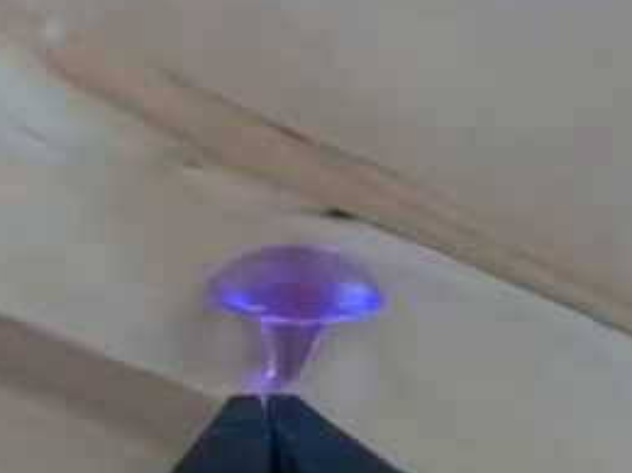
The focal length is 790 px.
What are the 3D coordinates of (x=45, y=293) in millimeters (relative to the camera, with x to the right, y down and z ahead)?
(-41, 9, 115)

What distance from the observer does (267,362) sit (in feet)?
0.40

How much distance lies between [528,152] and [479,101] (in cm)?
1.0

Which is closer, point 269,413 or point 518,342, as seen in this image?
point 269,413

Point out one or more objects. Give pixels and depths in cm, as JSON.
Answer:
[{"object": "purple trinket", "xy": [294, 303], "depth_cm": 12.0}]

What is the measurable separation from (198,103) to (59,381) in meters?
0.05

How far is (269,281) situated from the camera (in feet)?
0.39

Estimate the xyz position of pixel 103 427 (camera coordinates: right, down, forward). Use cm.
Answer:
(-3.5, 3.1, 12.4)

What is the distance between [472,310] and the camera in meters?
0.12

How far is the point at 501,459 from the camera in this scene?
13.5 cm

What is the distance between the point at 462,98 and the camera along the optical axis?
4.43 inches

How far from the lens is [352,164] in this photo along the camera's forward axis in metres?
0.11

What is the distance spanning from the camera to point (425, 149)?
0.11 meters

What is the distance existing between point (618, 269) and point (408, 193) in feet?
0.11

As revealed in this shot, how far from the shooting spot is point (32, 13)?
0.10 m

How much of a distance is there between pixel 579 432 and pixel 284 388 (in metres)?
0.05
